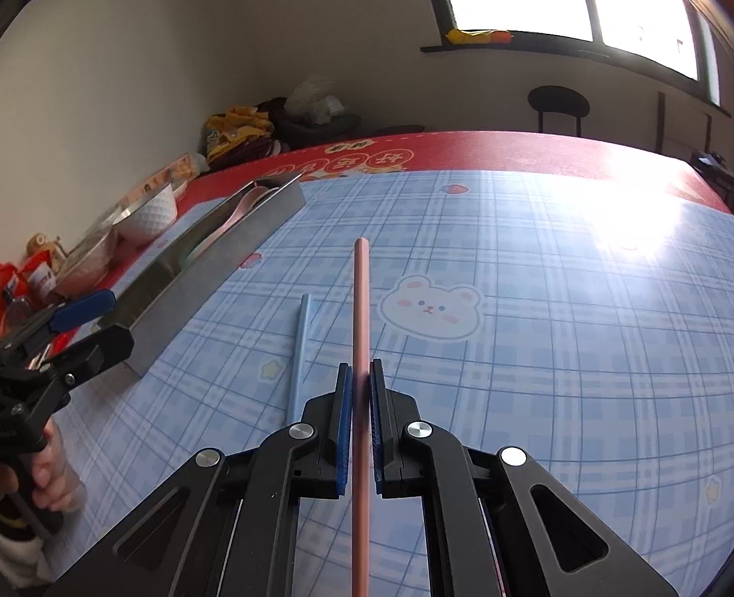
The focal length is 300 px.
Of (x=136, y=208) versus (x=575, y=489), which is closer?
(x=575, y=489)

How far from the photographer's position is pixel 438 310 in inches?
7.18

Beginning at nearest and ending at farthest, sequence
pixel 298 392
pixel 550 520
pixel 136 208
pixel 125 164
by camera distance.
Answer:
pixel 550 520, pixel 298 392, pixel 136 208, pixel 125 164

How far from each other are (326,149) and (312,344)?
0.478 meters

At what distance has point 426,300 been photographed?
0.627 ft

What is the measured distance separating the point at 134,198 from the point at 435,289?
83.5 centimetres

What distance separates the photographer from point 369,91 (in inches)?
40.58

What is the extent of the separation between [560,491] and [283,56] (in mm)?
1530

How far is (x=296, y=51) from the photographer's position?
952 mm

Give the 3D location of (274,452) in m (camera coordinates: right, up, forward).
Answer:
(-0.024, -0.040, 0.067)

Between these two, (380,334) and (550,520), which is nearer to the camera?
(550,520)

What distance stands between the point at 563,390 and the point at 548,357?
0.021 m

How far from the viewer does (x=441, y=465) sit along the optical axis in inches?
2.47

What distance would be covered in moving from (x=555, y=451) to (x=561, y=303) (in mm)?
95

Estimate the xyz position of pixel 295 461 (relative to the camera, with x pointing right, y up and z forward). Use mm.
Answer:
(-19, -43, 68)

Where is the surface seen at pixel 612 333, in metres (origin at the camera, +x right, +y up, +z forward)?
(0.148, -0.020, 0.134)

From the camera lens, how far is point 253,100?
1078 mm

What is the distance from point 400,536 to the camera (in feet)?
0.314

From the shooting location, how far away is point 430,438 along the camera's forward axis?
73mm

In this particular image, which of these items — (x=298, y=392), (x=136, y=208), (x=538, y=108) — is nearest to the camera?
(x=298, y=392)

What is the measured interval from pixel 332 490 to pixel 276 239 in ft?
0.904

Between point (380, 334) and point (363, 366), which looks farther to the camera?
point (380, 334)

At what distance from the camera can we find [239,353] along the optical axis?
194mm
